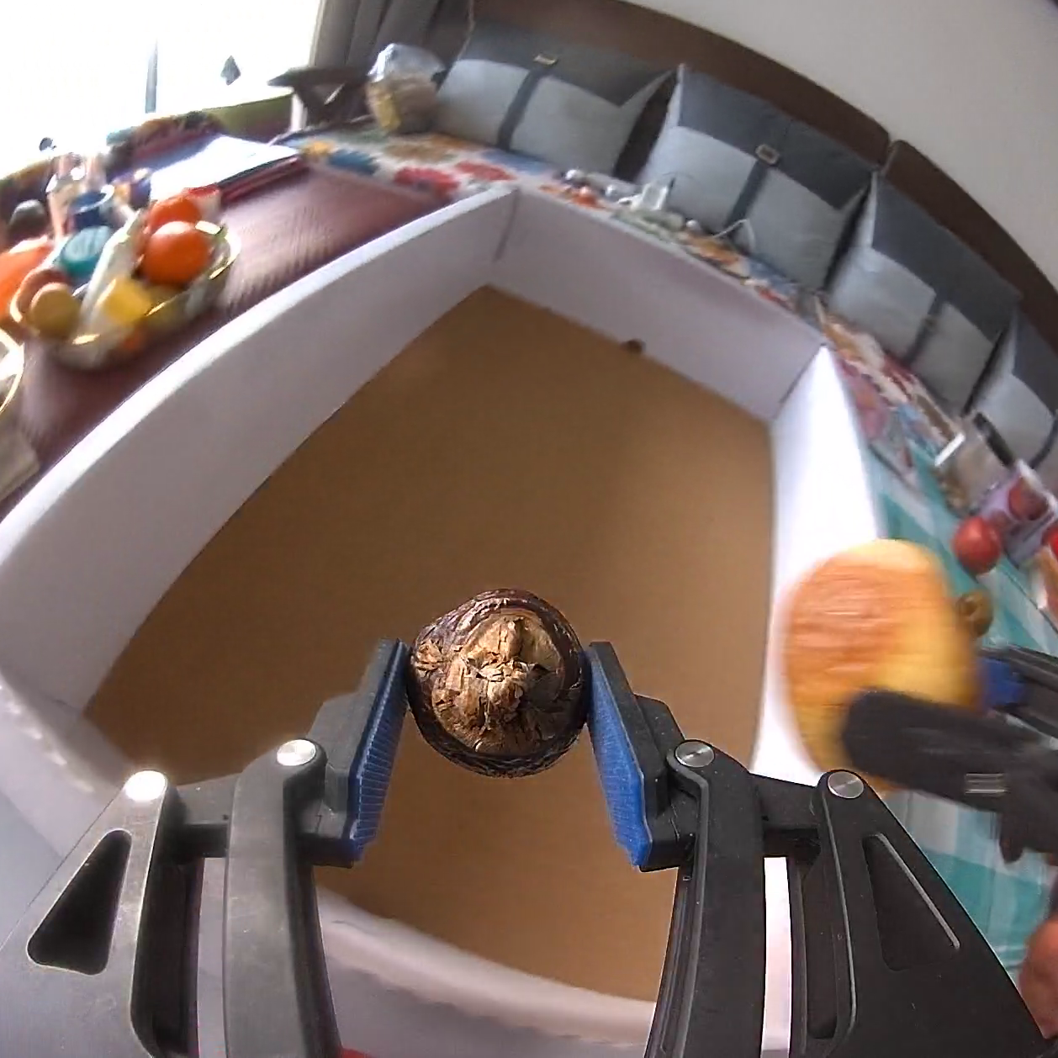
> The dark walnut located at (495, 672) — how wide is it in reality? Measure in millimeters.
Roughly 36 mm
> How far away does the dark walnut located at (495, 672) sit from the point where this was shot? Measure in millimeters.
Roughly 96 mm
